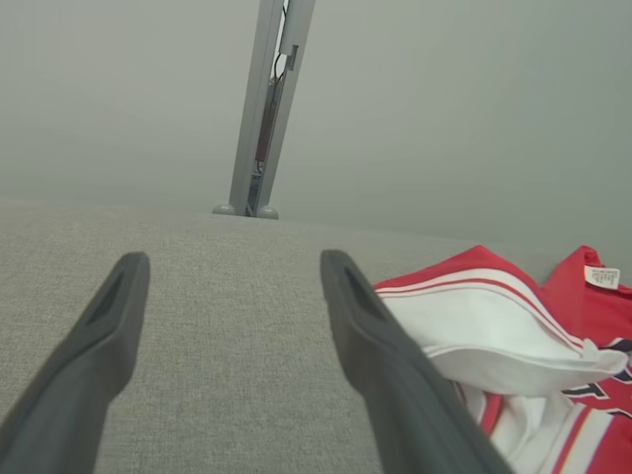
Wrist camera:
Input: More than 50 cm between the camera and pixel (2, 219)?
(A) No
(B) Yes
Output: A
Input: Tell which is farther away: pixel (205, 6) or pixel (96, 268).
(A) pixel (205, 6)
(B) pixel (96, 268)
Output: A
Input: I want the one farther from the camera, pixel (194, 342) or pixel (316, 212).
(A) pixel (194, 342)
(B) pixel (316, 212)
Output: B
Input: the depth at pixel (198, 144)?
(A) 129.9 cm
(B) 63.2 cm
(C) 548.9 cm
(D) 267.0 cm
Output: B
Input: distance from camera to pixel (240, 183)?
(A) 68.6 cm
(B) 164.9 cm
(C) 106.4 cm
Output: A
